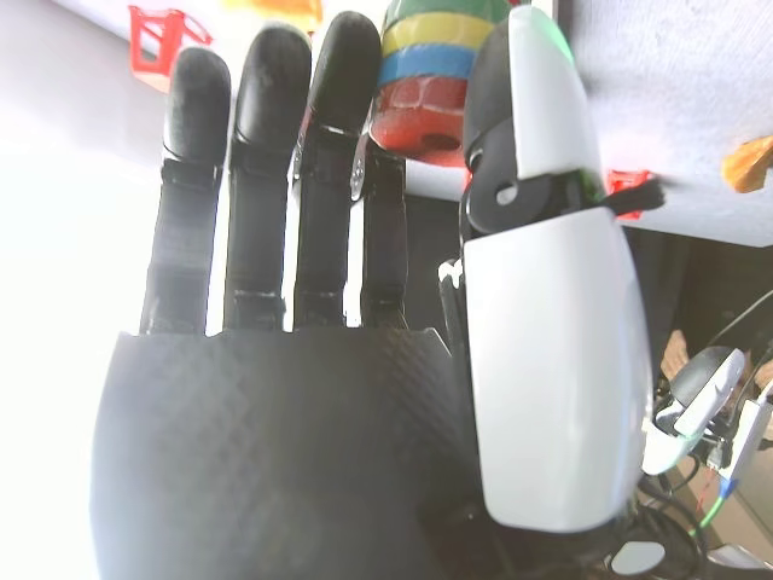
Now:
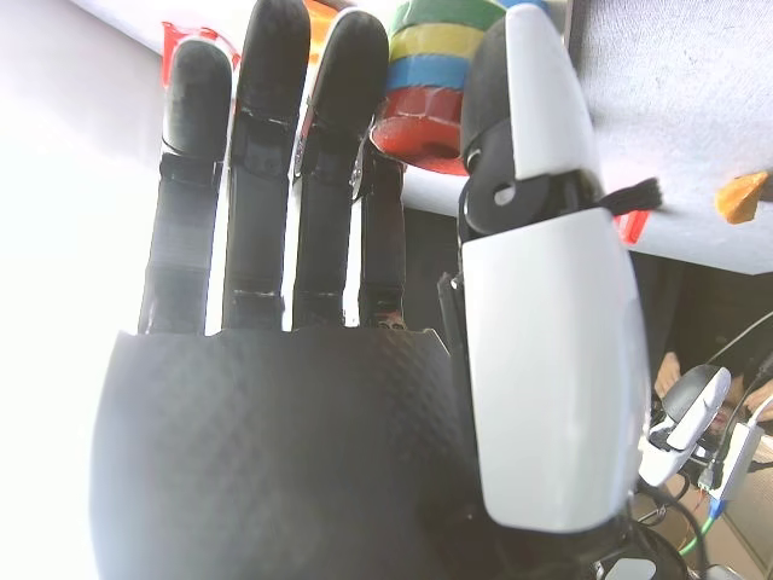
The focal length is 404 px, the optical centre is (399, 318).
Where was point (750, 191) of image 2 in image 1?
[760, 157]
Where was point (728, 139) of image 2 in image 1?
[736, 100]
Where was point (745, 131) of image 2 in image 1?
[754, 90]
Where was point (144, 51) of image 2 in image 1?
[113, 38]
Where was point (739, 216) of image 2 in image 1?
[748, 185]
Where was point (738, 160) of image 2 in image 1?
[746, 123]
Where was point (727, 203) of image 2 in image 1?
[735, 171]
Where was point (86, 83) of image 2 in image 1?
[53, 75]
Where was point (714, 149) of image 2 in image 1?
[720, 112]
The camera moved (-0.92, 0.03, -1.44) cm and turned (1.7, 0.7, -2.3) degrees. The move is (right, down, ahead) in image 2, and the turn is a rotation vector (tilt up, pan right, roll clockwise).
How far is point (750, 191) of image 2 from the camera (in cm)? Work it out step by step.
Same point in image 1: (760, 157)
Lens distortion: too large to triangulate
Estimated depth ≈ 31.3 cm
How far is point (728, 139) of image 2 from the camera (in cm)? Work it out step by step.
Same point in image 1: (736, 100)
Lens distortion: too large to triangulate
Estimated depth ≈ 27.2 cm
